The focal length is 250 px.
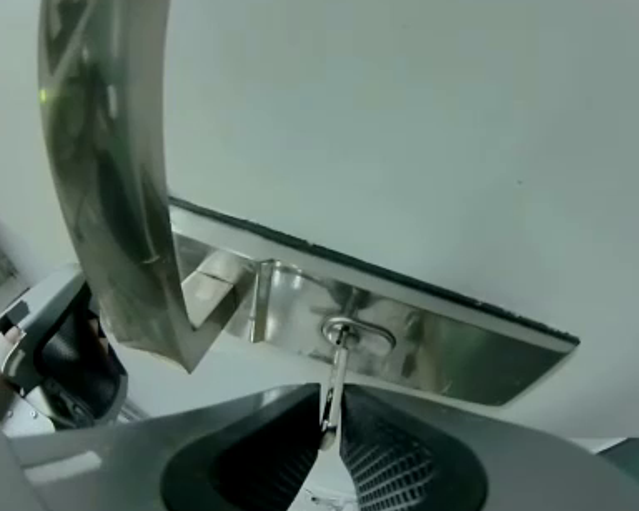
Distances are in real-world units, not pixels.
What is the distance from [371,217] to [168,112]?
104mm

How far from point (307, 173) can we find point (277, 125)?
2.2 cm

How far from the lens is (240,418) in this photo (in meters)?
0.068

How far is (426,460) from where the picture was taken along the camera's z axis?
5.4cm

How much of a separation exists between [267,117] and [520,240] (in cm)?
11.5

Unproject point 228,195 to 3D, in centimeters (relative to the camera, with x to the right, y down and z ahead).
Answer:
(-4.3, -2.8, 11.4)

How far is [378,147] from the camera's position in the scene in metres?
0.086

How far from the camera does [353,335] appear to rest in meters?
0.136

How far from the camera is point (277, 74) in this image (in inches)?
3.18

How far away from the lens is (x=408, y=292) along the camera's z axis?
112mm

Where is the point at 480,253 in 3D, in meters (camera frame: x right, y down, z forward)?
(0.069, -0.001, 0.096)

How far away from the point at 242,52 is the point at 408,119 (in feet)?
0.221

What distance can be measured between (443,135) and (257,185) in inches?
3.04

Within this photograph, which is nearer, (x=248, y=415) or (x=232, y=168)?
(x=248, y=415)

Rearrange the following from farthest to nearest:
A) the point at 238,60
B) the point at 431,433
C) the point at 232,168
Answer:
the point at 232,168, the point at 238,60, the point at 431,433

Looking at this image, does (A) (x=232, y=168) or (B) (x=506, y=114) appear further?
(A) (x=232, y=168)

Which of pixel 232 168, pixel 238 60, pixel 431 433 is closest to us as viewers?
pixel 431 433

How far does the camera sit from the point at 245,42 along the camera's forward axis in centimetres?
7.7

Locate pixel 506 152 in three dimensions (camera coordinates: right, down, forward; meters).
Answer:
(0.067, -0.038, 0.073)

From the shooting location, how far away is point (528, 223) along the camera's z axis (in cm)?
8.3

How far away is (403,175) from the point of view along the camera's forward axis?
0.292ft

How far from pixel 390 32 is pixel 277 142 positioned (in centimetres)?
5.7
